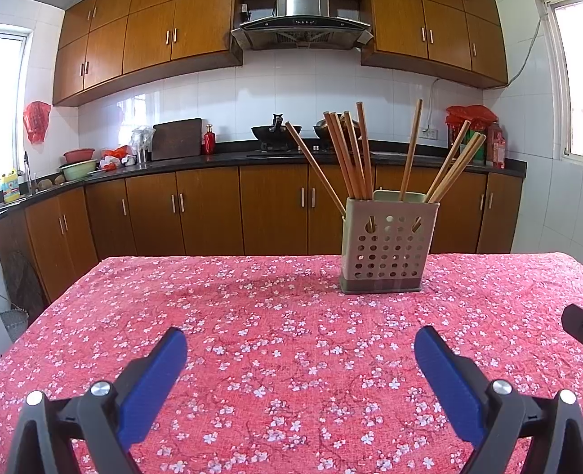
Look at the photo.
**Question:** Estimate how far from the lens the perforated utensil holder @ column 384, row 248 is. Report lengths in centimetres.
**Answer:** 38.3cm

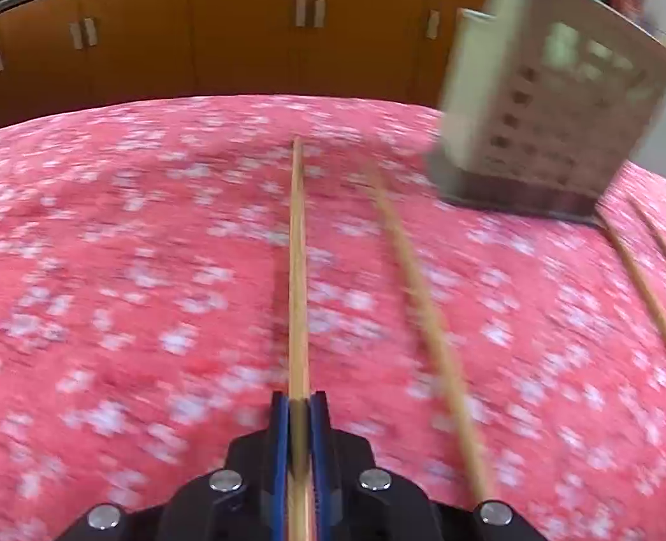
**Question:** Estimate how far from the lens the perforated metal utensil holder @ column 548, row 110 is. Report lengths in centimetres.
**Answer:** 17.7cm

